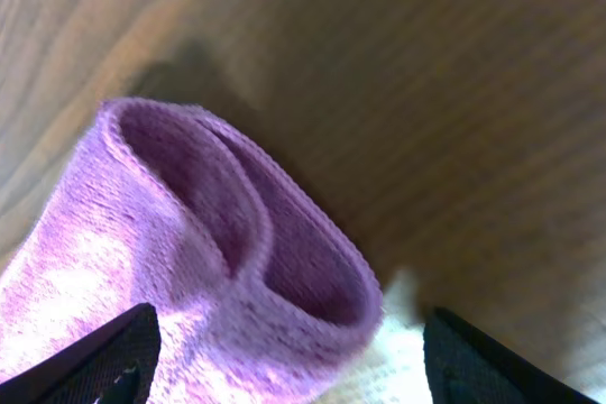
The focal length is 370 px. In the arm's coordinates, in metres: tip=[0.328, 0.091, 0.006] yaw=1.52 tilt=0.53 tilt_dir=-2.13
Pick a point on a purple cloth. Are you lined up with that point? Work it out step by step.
Purple cloth: at (182, 228)
Spot straight below the gripper: (288, 333)
Error right in the image ≈ -0.036 m
Error up in the image ≈ 0.023 m
Image right, in the arm's axes = (cos(yaw), sin(yaw)) = (cos(1.52), sin(1.52)) = (0.051, 0.999)
Image up, in the arm's axes = (-sin(yaw), cos(yaw)) = (-0.999, 0.051)
Move = error right × image right + error up × image up = -0.036 × (0.051, 0.999) + 0.023 × (-0.999, 0.051) = (-0.025, -0.035) m
Target = tip + move = (0.328, 0.091) + (-0.025, -0.035) = (0.303, 0.056) m
Length of the move = √((-0.025)² + (-0.035)²) = 0.043 m
Lined up (within 0.02 m)? 0.043 ≥ 0.02, so no
